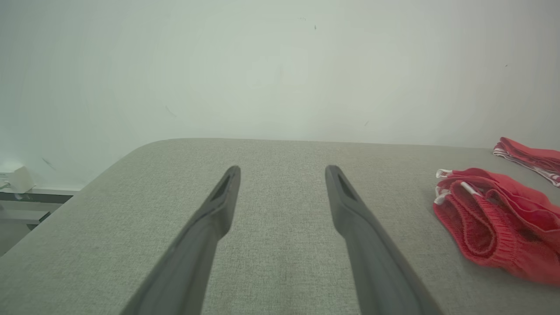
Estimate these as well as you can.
depth check: pixel (497, 296) vs pixel (227, 137), which is farther
Tell me briefly.
=> Pixel (227, 137), I'd say.
Judging from the image, how far is pixel (506, 77) from pixel (53, 259)? (in inches) Round it. Tell me briefly.
=> Somewhere around 42 in.
For pixel (53, 259) and pixel (506, 77), whose distance to the camera is larger? Tell me briefly.
=> Pixel (506, 77) lies farther out.
Report the depth value at pixel (149, 190). (in inches) Round it. Tell me briefly.
=> Depth: 12 in.
Need depth of pixel (278, 299) from the camera. (in inches) Round it. Tell me briefly.
=> Close to 7 in.
